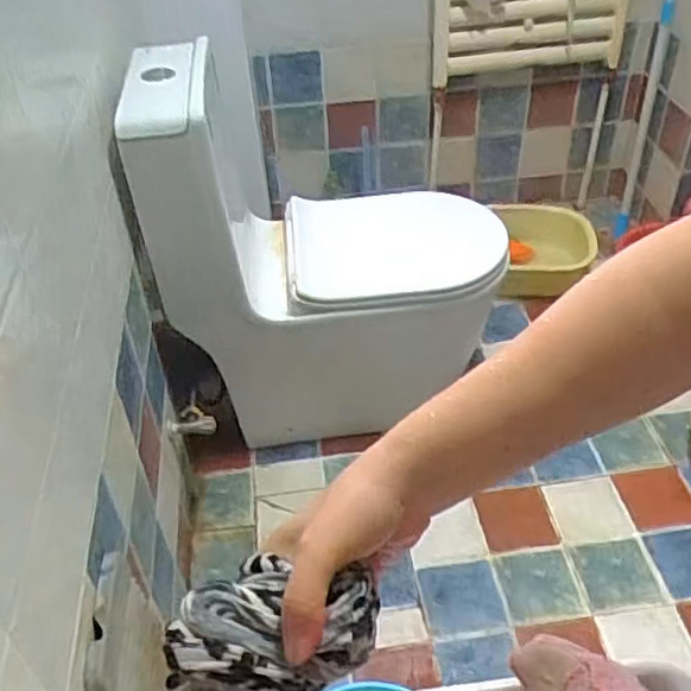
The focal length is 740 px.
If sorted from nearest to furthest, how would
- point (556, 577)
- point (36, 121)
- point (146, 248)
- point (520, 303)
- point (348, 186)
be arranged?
point (36, 121) < point (146, 248) < point (556, 577) < point (520, 303) < point (348, 186)

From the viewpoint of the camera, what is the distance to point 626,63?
2103 millimetres

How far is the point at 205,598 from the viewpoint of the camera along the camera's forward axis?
1.165ft

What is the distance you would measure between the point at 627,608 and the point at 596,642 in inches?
3.55

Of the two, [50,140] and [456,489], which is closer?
[456,489]

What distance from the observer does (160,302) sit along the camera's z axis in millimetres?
1307

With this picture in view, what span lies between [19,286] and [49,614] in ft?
1.03

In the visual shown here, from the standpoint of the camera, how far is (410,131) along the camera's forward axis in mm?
2089

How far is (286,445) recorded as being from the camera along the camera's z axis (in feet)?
5.39

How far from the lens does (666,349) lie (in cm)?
36.3

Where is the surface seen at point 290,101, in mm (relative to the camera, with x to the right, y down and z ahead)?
(-142, -628, 1893)

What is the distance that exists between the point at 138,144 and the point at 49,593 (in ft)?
2.14

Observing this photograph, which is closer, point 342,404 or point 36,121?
point 36,121

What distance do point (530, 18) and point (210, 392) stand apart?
4.135 ft

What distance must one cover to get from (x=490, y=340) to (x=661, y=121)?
2.341 feet

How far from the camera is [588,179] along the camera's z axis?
219.2 cm

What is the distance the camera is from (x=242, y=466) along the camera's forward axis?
1.61m

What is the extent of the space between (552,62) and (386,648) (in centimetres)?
157.7

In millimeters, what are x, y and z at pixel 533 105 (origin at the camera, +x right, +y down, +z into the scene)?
(549, -701, 2147)

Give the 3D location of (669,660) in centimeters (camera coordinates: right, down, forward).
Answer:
(56.4, 54.9, 128.2)

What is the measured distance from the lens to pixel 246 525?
1503 mm

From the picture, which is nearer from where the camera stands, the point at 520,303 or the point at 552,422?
the point at 552,422

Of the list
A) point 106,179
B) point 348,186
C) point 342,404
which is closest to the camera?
point 106,179
